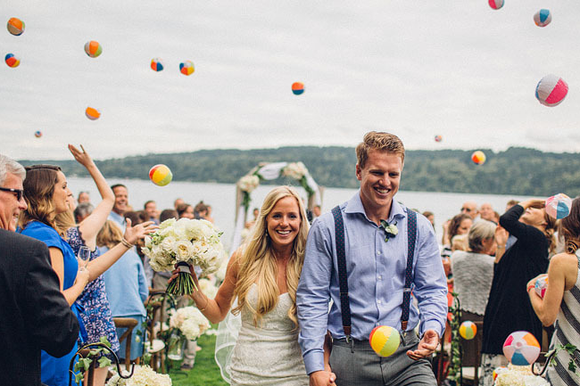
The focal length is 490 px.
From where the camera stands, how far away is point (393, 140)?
2.98m

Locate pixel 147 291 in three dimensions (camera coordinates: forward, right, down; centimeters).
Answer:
(605, -173, 121)

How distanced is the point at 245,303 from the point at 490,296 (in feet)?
8.90

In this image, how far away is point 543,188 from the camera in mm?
27527

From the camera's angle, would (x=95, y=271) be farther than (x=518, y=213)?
No

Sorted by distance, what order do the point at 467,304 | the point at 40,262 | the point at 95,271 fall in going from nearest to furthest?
the point at 40,262, the point at 95,271, the point at 467,304

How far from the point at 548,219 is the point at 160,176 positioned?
158 inches

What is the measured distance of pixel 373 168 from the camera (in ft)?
9.71

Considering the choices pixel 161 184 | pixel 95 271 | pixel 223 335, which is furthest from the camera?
pixel 223 335

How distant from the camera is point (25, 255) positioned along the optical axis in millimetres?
2156

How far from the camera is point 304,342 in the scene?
2.84 metres

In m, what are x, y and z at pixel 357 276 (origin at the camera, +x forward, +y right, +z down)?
(2.93, 0.41, 0.51)

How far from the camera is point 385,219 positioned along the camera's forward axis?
3085mm

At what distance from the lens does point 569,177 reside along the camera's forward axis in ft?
94.9

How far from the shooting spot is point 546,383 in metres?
3.14

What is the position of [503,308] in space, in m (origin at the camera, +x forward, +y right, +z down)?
(4.50, 2.01, 1.09)

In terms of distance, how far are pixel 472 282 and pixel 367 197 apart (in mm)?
3247

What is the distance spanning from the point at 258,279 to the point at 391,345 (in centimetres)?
103

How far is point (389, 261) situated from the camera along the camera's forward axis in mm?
2944

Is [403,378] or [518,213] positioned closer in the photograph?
[403,378]

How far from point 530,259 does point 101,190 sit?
380cm

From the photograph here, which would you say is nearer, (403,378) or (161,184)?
(403,378)

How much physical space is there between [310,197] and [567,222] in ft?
41.0
